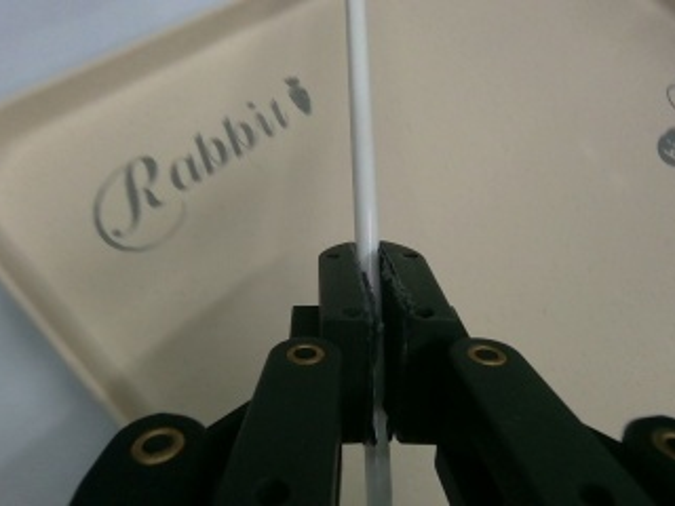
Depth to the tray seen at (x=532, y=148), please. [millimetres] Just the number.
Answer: 214
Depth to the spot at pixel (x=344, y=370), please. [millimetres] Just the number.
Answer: 79
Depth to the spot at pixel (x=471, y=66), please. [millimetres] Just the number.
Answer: 231
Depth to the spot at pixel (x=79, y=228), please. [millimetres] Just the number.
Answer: 151
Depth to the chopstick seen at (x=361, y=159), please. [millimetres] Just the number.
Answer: 115
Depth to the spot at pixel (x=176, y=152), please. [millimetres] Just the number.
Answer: 171
